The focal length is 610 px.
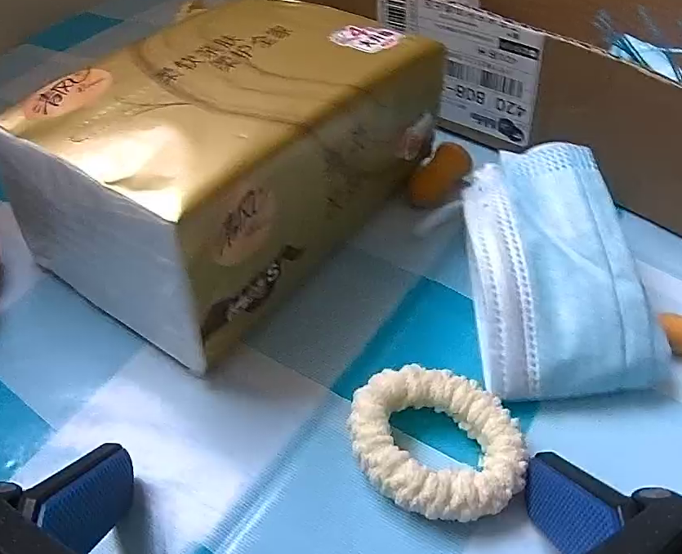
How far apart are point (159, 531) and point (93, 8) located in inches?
15.75

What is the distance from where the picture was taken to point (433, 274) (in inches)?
8.18

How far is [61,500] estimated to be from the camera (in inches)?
3.83

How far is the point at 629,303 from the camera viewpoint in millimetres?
168

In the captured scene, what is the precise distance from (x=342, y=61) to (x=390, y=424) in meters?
0.11

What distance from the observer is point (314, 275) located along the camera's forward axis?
205 mm

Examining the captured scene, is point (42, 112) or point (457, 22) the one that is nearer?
point (42, 112)

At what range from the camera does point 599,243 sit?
176 mm

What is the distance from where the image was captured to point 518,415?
6.65 inches

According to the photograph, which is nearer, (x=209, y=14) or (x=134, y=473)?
(x=134, y=473)

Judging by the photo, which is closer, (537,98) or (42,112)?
(42,112)

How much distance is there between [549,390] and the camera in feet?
0.55

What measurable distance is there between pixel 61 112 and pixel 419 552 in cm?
16.0

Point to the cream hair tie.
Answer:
[437, 444]

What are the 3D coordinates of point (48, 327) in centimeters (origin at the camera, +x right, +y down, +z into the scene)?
(-9.8, 1.6, 18.6)

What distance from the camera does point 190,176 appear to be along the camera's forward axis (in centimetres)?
14.4

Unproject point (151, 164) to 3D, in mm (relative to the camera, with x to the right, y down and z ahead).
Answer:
(-48, -29, 147)

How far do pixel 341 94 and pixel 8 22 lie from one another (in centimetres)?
31.3
